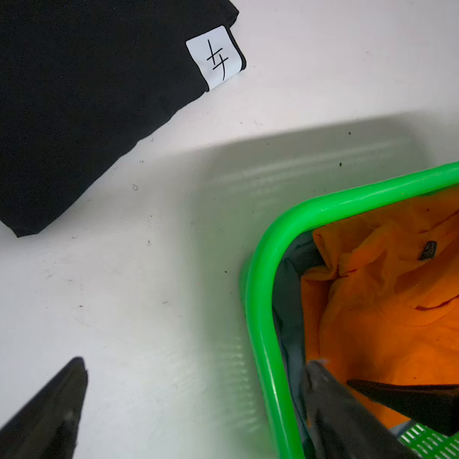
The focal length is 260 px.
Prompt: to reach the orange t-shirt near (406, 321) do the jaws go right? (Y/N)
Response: Y

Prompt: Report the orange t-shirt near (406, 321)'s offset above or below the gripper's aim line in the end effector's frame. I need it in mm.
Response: down by 80 millimetres

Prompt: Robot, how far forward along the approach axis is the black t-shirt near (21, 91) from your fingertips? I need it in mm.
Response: approx. 161 millimetres

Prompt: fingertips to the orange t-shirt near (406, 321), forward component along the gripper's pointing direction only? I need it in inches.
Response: approx. 3.9 inches

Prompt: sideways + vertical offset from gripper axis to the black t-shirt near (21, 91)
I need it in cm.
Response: left by 13.8 centimetres, up by 8.5 centimetres

